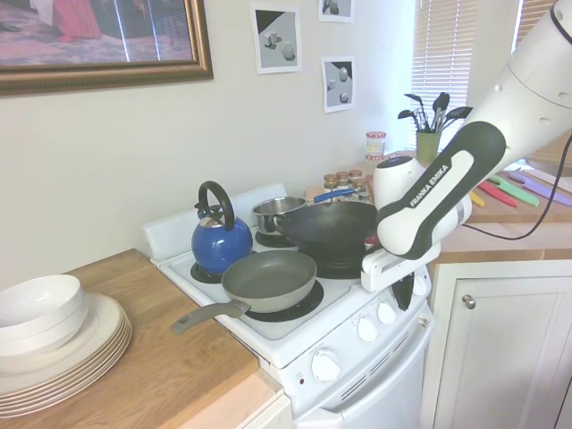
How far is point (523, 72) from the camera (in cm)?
39.1
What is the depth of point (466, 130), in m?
0.437
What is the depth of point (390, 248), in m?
0.571
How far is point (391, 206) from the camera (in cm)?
55.3
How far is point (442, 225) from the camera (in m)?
0.552
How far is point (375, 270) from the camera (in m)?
0.694
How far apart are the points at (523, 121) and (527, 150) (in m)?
0.041
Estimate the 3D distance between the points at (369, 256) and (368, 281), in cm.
5.1
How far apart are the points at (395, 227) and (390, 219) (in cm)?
1.6
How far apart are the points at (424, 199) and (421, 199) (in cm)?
0.5
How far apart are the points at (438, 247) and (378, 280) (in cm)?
16.6
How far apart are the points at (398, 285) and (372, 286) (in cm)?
8.5
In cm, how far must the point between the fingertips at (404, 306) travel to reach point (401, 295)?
5.0
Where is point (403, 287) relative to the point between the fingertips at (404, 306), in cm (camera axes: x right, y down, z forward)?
-1.5, -5.1, -3.9
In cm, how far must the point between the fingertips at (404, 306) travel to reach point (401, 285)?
7.3
